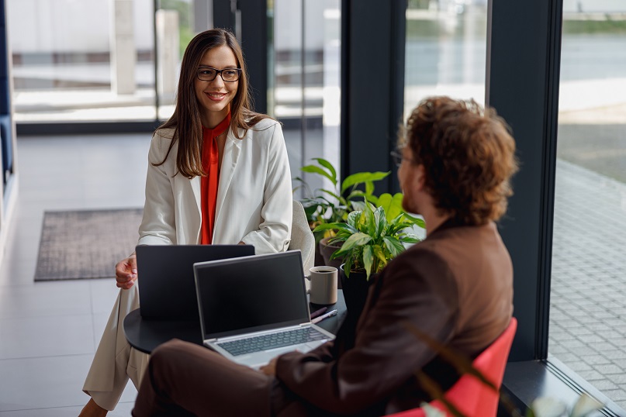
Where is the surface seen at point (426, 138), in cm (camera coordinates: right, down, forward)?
(24, -15, 176)

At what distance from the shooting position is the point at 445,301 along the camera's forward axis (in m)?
1.62

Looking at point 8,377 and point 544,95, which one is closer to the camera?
point 544,95

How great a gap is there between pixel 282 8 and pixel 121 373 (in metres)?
4.19

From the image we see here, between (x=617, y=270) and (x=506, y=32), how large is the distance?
89 cm

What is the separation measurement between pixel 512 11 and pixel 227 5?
3.97m

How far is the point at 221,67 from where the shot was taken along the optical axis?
111 inches

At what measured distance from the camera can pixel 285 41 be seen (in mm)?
6383

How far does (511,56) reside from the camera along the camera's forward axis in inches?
112

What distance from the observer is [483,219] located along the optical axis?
1753mm

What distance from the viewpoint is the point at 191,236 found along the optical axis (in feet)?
9.44

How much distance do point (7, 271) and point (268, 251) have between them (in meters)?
2.98

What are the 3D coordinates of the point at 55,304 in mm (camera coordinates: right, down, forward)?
(-1438, 539, 4551)

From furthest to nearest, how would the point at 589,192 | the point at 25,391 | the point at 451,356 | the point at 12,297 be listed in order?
the point at 12,297 → the point at 25,391 → the point at 589,192 → the point at 451,356

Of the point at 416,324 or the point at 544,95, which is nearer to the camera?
the point at 416,324

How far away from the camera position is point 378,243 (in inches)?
105

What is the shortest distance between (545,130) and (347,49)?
1658 mm

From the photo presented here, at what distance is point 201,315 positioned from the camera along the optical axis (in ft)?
6.83

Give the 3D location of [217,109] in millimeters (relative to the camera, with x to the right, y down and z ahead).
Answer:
(-332, -344, 2834)

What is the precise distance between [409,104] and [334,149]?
30.0 inches

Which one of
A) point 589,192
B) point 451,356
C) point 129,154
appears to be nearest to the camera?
point 451,356

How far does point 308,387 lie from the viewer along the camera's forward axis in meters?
1.76

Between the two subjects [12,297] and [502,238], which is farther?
[12,297]
